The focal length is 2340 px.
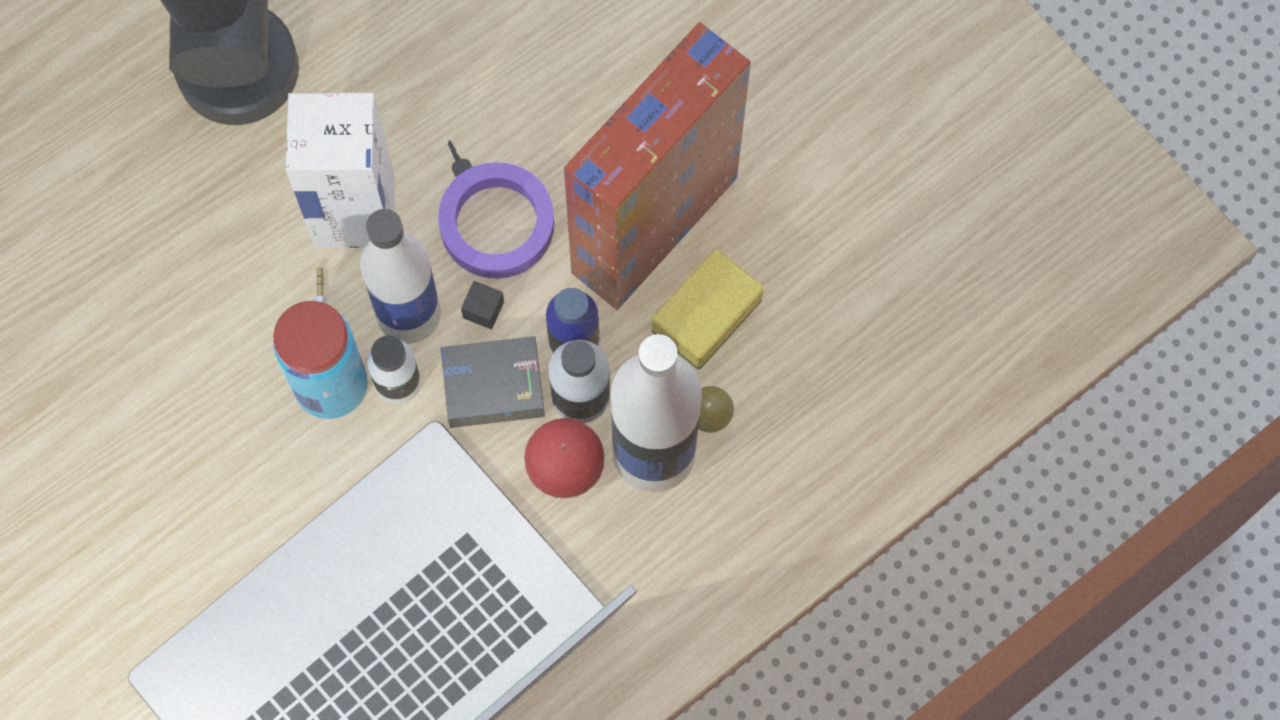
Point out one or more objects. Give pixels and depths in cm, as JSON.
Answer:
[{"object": "jar", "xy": [320, 359], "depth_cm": 200.7}, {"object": "bottle", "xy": [655, 417], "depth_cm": 192.9}]

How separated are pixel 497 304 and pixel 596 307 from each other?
0.338 ft

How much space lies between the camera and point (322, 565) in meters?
2.093

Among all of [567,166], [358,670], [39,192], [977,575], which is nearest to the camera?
[567,166]

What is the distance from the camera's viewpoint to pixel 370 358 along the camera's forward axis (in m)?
2.087

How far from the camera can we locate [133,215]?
2204mm

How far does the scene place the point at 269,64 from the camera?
2213 millimetres

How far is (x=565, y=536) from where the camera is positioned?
2.114m

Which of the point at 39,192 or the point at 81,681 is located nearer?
the point at 81,681

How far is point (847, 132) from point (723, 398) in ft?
0.999

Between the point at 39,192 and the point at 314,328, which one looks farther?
the point at 39,192

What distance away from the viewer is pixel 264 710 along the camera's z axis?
2.053m

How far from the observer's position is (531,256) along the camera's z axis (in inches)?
85.37

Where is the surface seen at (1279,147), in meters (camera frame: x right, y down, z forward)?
(0.790, -0.262, 2.891)

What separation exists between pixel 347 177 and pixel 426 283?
4.57 inches

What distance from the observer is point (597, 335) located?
2.134 meters

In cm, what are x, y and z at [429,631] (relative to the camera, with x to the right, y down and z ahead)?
(-18.6, 24.1, 207.4)

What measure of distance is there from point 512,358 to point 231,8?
40.0 centimetres
